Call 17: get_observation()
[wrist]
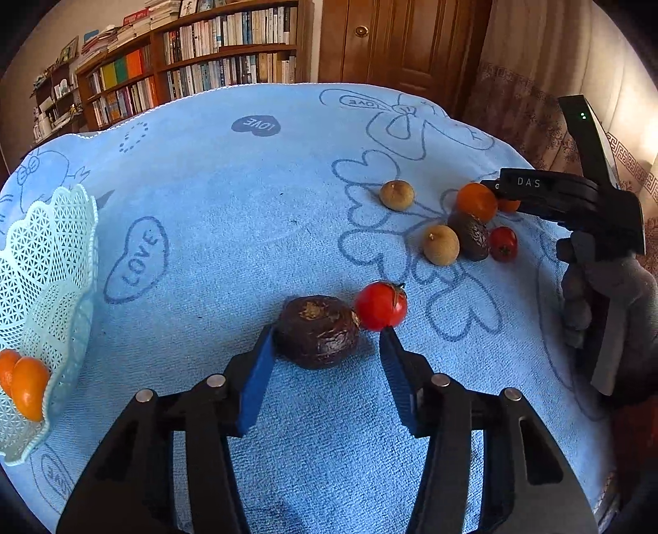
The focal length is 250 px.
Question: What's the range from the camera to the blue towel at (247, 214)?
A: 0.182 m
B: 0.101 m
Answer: A: 0.182 m

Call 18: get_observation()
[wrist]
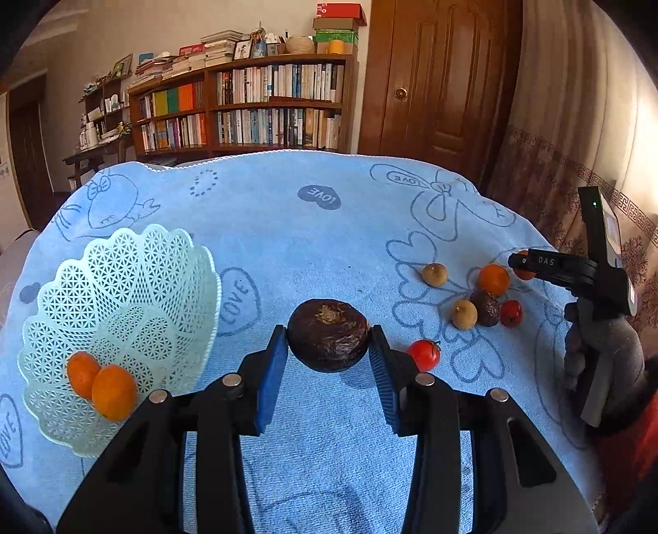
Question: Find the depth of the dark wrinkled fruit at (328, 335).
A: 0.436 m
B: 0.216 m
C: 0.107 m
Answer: C: 0.107 m

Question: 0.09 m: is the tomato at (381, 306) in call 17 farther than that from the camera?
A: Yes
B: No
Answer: A: Yes

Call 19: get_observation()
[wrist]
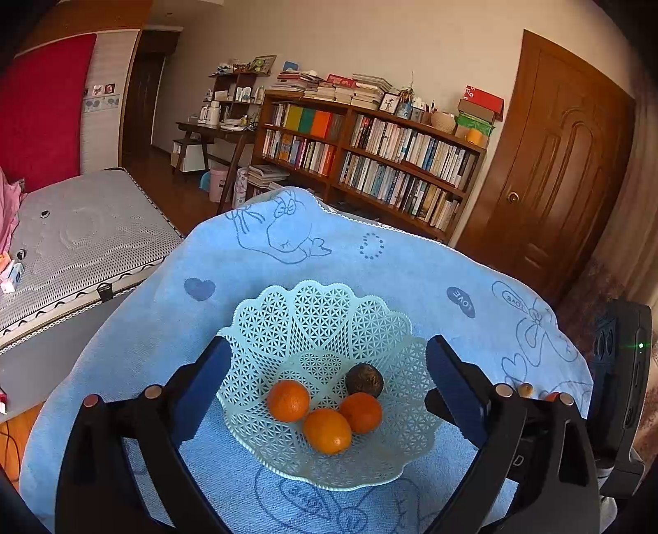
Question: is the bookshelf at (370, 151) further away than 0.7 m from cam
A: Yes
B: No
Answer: A: Yes

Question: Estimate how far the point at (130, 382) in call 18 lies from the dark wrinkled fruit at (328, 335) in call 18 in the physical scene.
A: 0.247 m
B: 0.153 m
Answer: B: 0.153 m

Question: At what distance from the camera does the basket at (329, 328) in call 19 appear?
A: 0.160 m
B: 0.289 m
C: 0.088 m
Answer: B: 0.289 m

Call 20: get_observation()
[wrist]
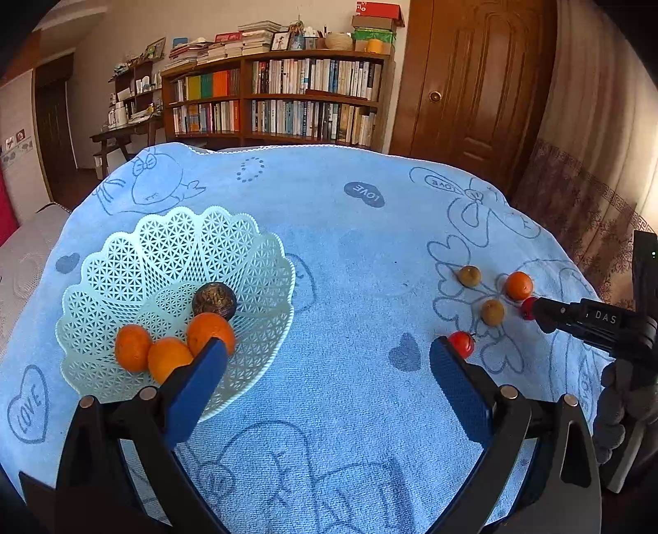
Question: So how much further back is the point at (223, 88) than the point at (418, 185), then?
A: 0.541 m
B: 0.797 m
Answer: B: 0.797 m

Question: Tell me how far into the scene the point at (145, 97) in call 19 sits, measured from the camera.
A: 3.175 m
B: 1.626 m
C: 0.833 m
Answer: A: 3.175 m

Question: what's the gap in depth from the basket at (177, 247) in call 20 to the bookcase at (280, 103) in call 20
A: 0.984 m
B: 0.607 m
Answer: A: 0.984 m

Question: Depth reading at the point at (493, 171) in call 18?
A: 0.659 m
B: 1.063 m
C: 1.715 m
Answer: B: 1.063 m

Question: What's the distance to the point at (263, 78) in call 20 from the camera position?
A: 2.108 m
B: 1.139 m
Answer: B: 1.139 m

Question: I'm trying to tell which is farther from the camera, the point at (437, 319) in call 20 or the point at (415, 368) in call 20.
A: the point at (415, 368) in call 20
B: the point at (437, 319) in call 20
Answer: B: the point at (437, 319) in call 20

